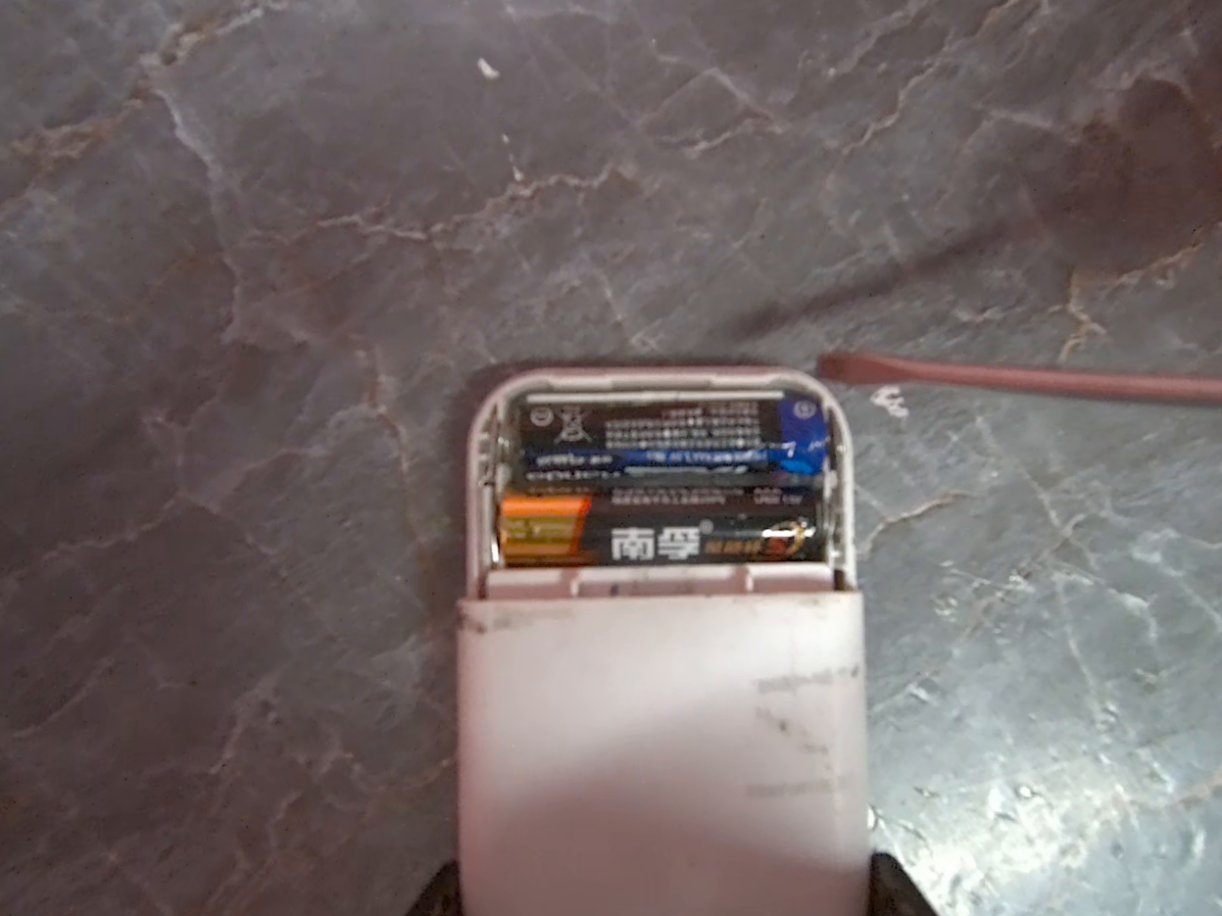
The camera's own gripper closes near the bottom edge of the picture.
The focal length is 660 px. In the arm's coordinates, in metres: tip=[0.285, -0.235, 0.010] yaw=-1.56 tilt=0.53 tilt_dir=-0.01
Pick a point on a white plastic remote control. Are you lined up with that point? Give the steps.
White plastic remote control: at (662, 801)
Going straight down, the gripper lands at: (658, 902)
Gap right in the picture ≈ 0.000 m
Gap up in the picture ≈ 0.017 m
Picture right, in the arm's axes = (cos(yaw), sin(yaw)) = (cos(-1.56), sin(-1.56)) = (0.011, -1.000)
Picture up, in the arm's axes = (-sin(yaw), cos(yaw)) = (1.000, 0.011)
Move = gap right × picture right + gap up × picture up = 0.000 × (0.011, -1.000) + 0.017 × (1.000, 0.011) = (0.017, 0.000) m
Goal = tip + move = (0.285, -0.235) + (0.017, 0.000) = (0.302, -0.235) m
Length of the move = √(0.017² + 0.000²) = 0.017 m
Lined up (within 0.02 m)? 0.017 < 0.02, so yes
